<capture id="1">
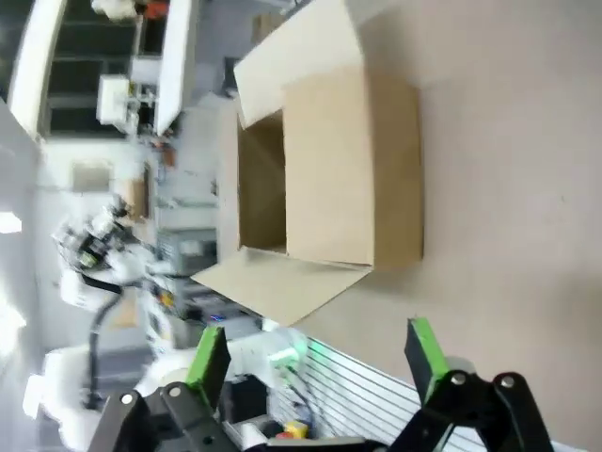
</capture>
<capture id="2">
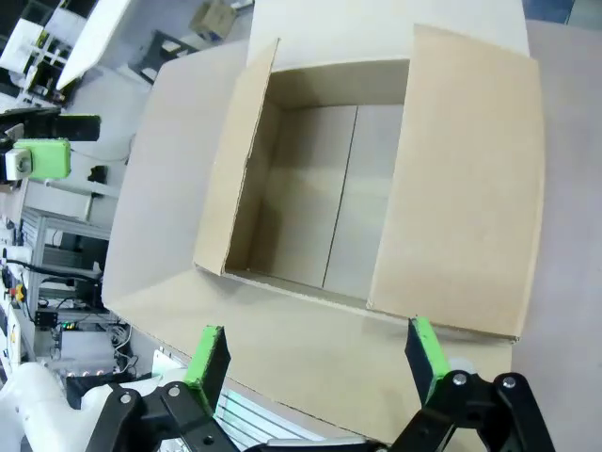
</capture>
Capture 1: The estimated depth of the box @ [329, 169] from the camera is 0.41 m.
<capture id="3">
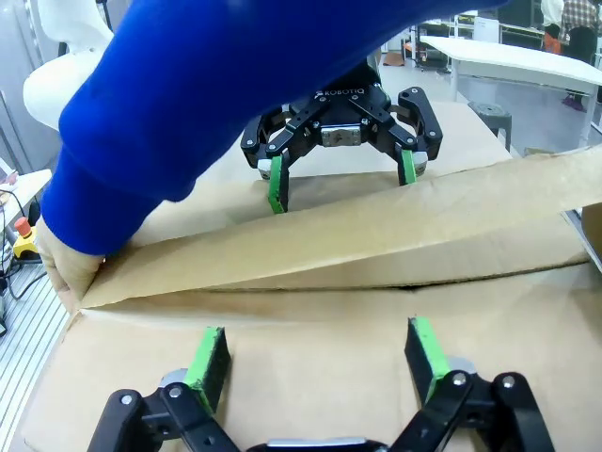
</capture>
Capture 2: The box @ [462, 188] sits 0.23 m from the camera.
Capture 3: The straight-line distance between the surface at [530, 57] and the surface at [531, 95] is 2.84 m.
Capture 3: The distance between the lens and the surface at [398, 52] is 4.61 m.
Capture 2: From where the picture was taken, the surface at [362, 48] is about 0.32 m away.
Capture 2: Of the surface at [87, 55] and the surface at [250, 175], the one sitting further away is the surface at [87, 55].
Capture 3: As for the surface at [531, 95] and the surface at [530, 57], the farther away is the surface at [531, 95].
